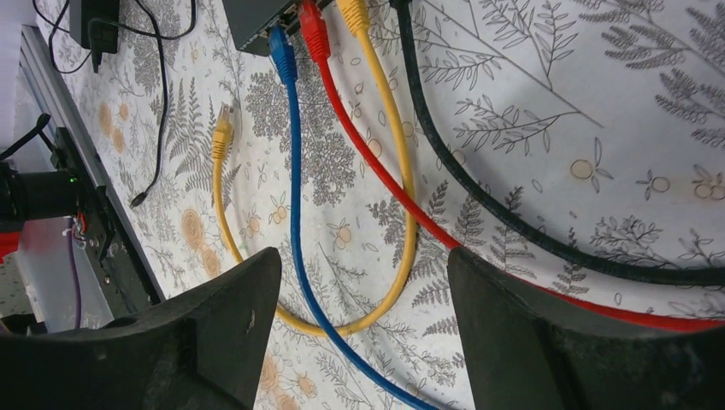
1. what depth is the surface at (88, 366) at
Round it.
0.05 meters
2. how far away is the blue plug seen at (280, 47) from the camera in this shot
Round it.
0.23 meters
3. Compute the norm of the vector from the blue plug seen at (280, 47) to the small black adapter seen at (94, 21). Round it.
0.28 meters
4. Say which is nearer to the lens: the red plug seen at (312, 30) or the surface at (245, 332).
the surface at (245, 332)
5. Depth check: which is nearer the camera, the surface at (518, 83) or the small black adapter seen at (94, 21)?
the surface at (518, 83)
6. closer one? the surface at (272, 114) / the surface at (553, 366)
the surface at (553, 366)
